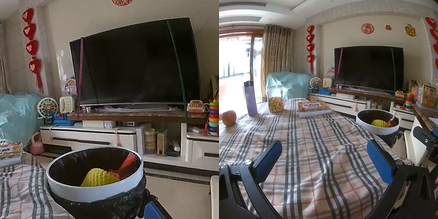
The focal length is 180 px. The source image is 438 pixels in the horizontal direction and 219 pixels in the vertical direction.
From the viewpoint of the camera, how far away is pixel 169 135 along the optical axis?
5.000ft

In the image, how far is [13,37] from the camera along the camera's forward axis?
255.7 centimetres

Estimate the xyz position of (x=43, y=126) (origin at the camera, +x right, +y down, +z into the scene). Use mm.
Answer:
(-751, 188, 2005)

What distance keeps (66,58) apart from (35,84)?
59.4 cm

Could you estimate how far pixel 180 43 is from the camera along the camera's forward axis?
4.306 feet

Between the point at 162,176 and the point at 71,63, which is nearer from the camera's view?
the point at 162,176

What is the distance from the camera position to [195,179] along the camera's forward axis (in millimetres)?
1166

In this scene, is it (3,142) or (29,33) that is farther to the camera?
(29,33)

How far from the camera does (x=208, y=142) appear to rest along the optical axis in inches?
45.03

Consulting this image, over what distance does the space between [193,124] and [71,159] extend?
1139mm

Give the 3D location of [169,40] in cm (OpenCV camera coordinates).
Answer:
(49.9, -56.5, 134.4)

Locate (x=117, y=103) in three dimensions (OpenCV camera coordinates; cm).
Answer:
(7.0, -5.6, 170.0)

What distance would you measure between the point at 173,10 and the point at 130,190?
1.707 meters

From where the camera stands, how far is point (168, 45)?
135.5cm

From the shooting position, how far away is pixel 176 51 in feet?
4.313

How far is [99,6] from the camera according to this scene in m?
1.811

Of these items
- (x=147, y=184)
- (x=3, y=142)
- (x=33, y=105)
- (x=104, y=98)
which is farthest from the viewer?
(x=33, y=105)

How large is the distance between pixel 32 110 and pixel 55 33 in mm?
1045

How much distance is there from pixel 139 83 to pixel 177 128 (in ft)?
1.578

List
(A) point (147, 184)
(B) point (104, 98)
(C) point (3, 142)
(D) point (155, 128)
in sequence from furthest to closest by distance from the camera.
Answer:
(B) point (104, 98) > (D) point (155, 128) > (A) point (147, 184) > (C) point (3, 142)

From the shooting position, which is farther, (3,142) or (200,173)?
(200,173)

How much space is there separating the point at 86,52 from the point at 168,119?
1000 mm

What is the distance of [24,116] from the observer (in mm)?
1920
